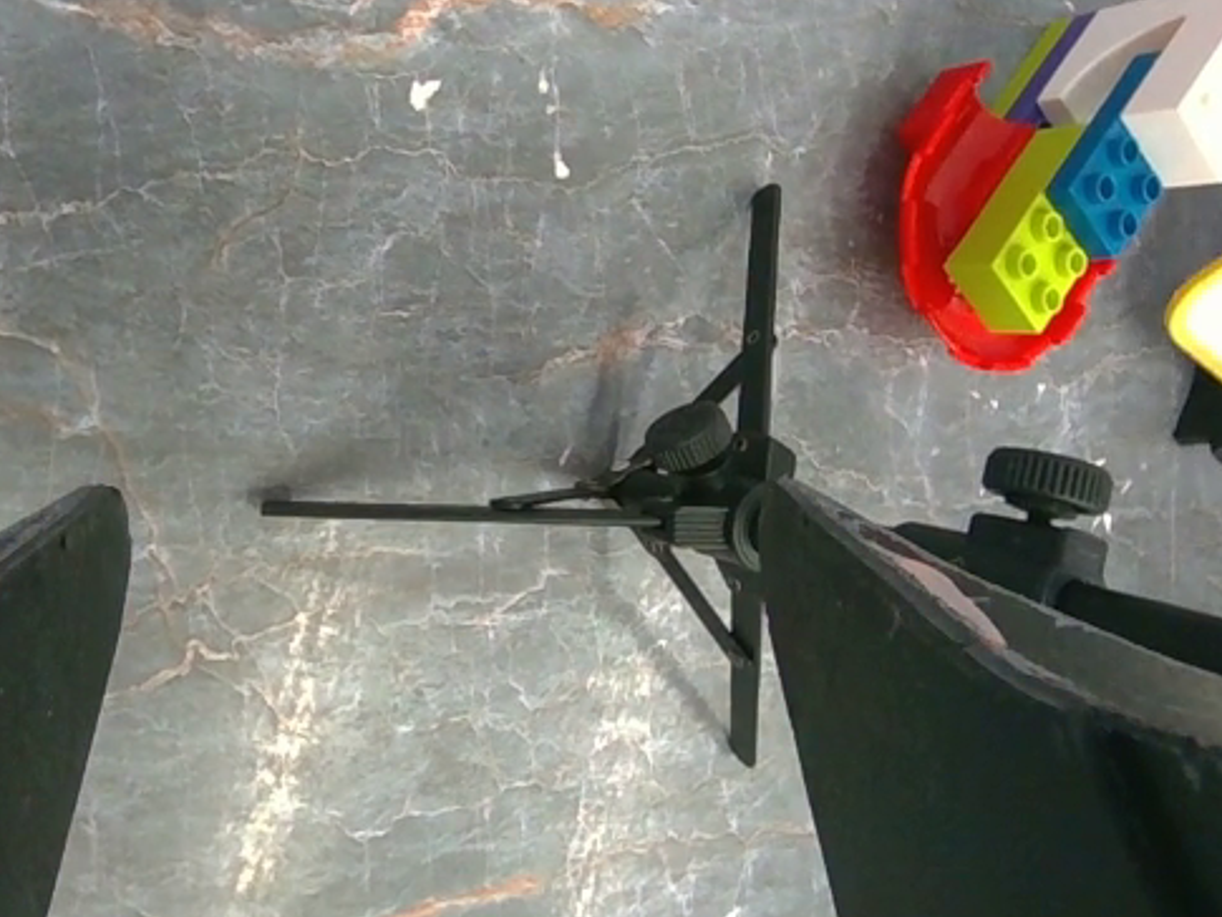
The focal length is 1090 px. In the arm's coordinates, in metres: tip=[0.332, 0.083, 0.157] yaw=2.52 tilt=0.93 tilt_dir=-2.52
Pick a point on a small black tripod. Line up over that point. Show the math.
Small black tripod: at (684, 489)
Spot straight below the gripper: (217, 435)
Error right in the image ≈ 0.106 m
Error up in the image ≈ -0.014 m
Image right, in the arm's axes = (cos(yaw), sin(yaw)) = (cos(2.52), sin(2.52)) = (-0.813, 0.582)
Image up, in the arm's axes = (-sin(yaw), cos(yaw)) = (-0.582, -0.813)
Move = error right × image right + error up × image up = 0.106 × (-0.813, 0.582) + (-0.014) × (-0.582, -0.813) = (-0.078, 0.073) m
New position = tip + move = (0.332, 0.083) + (-0.078, 0.073) = (0.254, 0.156) m
Length of the move = √((-0.078)² + 0.073²) = 0.107 m
Lined up before the move (within 0.02 m)? 0.107 ≥ 0.02, so no
